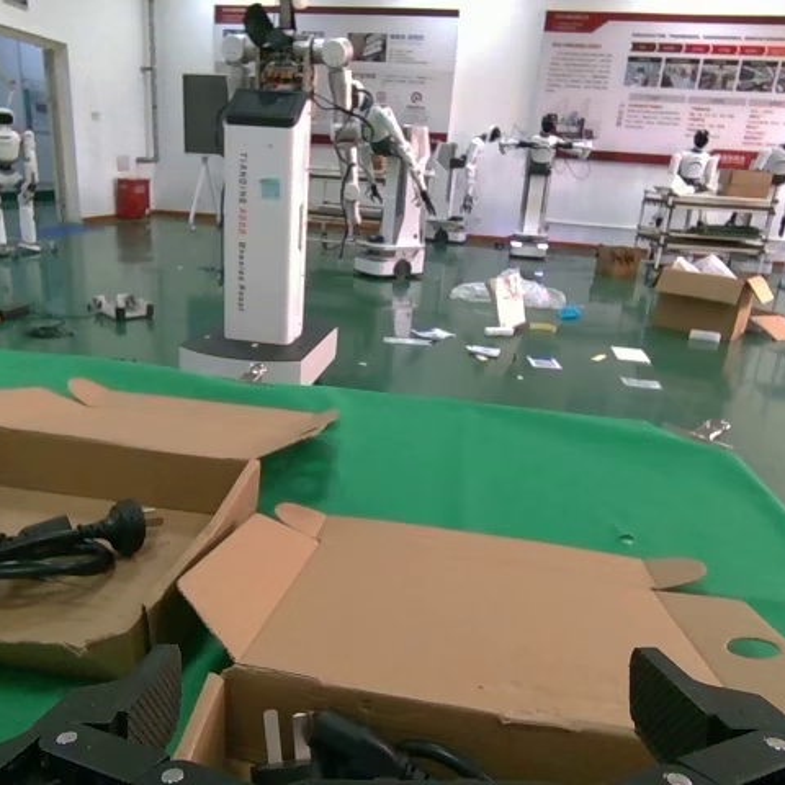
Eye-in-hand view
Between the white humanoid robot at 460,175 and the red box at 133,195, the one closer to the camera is the white humanoid robot.
